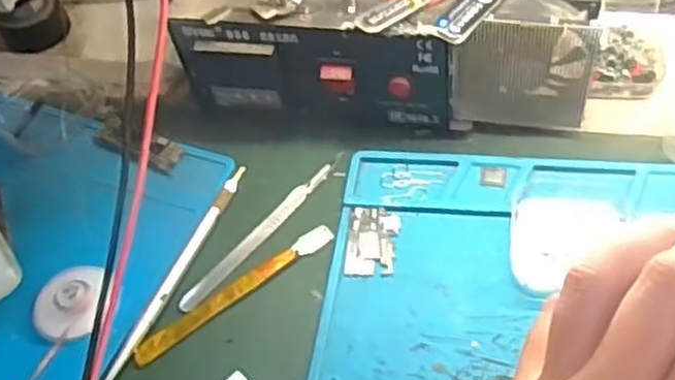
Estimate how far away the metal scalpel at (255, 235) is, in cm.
43.2
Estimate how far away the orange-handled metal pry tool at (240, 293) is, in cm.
40.5
